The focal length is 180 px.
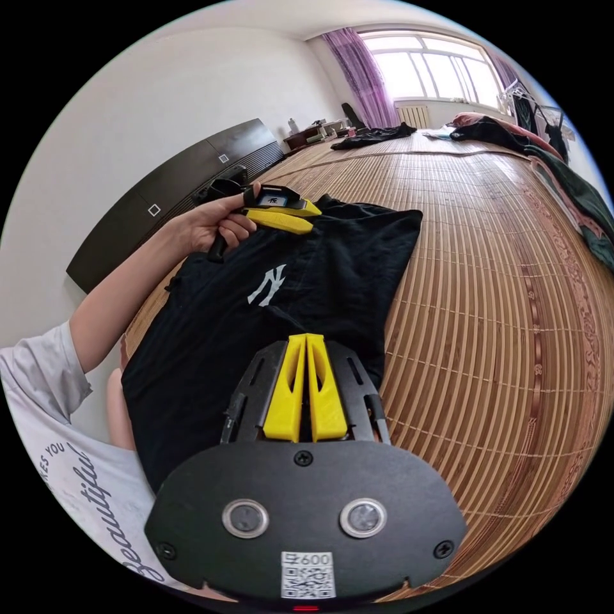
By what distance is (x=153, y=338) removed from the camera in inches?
20.94

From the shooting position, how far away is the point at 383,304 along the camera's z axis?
0.813 feet

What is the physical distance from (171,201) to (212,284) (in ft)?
5.635

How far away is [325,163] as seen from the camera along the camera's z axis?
789 mm

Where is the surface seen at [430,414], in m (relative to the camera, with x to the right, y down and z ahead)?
(0.144, 0.115, 0.155)

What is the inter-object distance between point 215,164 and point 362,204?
2.132 metres

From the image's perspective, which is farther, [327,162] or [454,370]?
[327,162]

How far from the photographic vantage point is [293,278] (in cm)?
36.8

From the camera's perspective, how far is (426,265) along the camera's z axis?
0.257 metres

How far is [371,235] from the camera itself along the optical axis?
0.329m

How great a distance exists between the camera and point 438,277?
0.236m

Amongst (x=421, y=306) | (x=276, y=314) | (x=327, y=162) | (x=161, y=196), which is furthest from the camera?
(x=161, y=196)

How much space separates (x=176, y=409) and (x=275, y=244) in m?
0.481

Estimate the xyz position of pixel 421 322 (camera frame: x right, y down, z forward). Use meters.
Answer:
(0.163, 0.011, 0.219)

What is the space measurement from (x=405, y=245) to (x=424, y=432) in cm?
29.1

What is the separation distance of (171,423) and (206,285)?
41.0 cm

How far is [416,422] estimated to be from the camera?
0.159 meters

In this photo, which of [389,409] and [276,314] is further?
[276,314]

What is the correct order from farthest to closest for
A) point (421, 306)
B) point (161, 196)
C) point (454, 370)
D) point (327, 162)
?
1. point (161, 196)
2. point (327, 162)
3. point (421, 306)
4. point (454, 370)

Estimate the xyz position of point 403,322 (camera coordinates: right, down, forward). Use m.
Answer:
(0.141, 0.011, 0.231)

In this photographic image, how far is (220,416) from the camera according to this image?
0.263 meters

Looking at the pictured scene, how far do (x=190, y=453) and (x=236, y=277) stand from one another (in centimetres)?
43.0

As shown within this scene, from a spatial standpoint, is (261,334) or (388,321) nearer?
(388,321)
